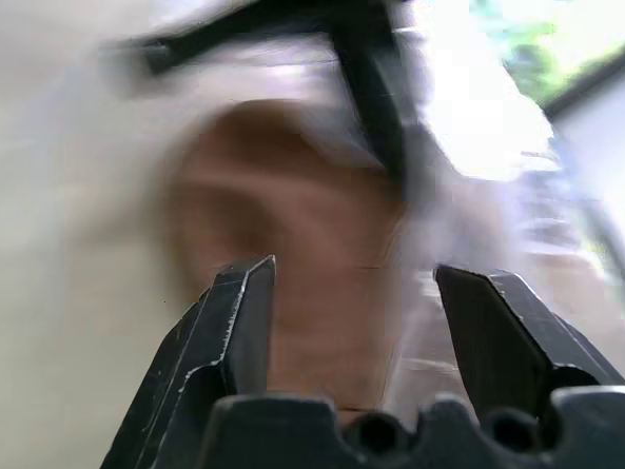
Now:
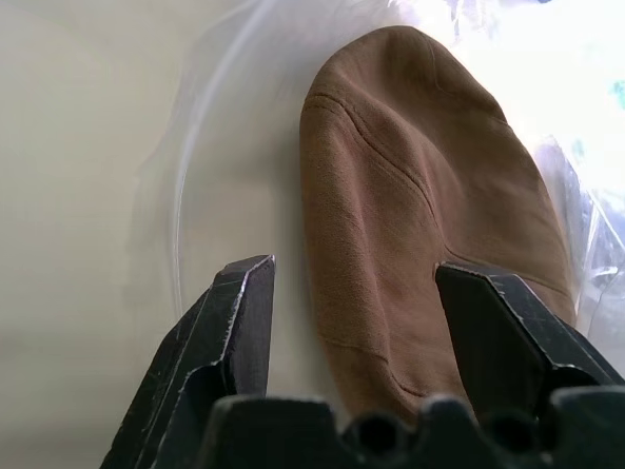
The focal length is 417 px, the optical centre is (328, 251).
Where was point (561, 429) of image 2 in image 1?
on the gripper
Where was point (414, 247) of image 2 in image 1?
hidden
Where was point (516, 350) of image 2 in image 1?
on the gripper
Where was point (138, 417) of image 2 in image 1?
on the gripper
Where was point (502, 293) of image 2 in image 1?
on the gripper
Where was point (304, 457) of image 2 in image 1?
on the gripper
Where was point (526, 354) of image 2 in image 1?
on the gripper
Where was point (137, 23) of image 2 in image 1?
out of view
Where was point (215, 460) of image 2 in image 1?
on the gripper
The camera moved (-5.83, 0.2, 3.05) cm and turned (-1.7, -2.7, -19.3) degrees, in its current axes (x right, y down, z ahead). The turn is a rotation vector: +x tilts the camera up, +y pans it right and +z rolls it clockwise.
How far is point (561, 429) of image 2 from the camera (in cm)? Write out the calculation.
Match in image 1: it moves with the camera, so can't triangulate
Depth by eye ~ 5.7 cm
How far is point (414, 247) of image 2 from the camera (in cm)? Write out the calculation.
Match in image 1: hidden, so can't triangulate
Depth by eye ~ 17.4 cm
